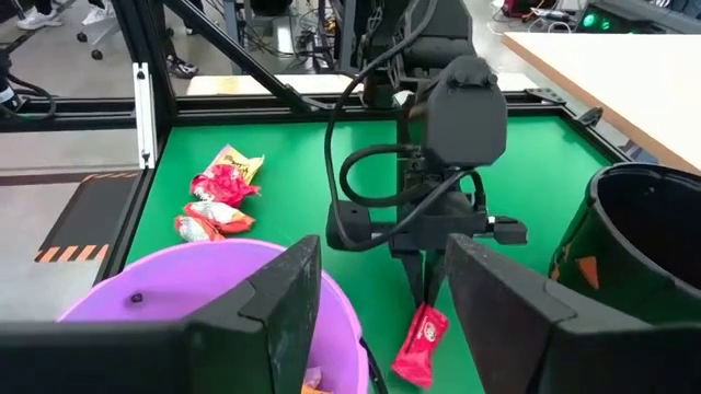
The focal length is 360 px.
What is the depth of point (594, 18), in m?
3.238
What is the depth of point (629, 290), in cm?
27.4
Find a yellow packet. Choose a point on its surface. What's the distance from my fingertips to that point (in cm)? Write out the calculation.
Where the fingertips would meet: pixel (383, 255), depth ≈ 10.9 cm
Yellow packet: pixel (230, 158), depth ≈ 49.8 cm
Forward = object depth − fingertip depth = 49.8 − 10.9 = 38.9 cm
Right of the fingertips ≈ -17.7 cm
Down from the fingertips ≈ -7.0 cm
Total distance = √(forward² + right² + down²) = √(38.9² + (-17.7)² + (-7.0)²) = 43.3 cm
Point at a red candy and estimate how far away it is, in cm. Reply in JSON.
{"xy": [220, 186], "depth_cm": 45.0}
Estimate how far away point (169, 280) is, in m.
0.241
